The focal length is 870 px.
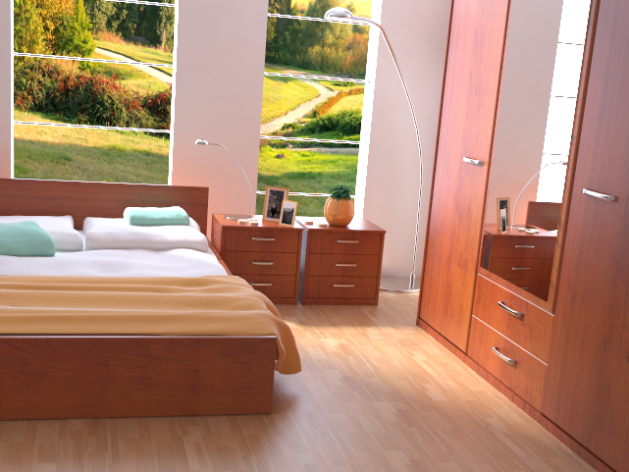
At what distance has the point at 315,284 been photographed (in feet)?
15.5

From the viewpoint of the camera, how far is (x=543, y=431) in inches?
126

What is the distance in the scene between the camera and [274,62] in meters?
7.12

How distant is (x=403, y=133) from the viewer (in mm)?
5432

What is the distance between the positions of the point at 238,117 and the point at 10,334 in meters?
2.51

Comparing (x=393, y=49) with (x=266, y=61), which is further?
(x=266, y=61)

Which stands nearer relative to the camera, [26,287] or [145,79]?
[26,287]

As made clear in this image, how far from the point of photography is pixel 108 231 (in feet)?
14.2

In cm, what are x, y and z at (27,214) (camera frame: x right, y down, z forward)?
(-155, -12, 473)

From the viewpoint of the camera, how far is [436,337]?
4273 millimetres

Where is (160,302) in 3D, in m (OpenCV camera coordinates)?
(-0.59, 0.26, 3.33)

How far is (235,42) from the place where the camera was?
507cm

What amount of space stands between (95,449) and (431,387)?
1.45 m

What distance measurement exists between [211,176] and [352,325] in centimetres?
138

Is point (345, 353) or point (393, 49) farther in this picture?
point (393, 49)

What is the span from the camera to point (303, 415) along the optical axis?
3.18 m

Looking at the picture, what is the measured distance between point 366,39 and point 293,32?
0.59m

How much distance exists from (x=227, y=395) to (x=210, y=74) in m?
2.49

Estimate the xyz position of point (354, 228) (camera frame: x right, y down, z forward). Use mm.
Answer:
(220, -42, 4768)

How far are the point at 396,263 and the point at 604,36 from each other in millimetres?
2789

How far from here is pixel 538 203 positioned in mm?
3349

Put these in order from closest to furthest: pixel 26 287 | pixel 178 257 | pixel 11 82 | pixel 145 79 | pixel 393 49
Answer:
pixel 26 287
pixel 178 257
pixel 11 82
pixel 393 49
pixel 145 79

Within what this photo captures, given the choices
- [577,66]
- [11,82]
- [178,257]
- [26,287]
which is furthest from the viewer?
[11,82]
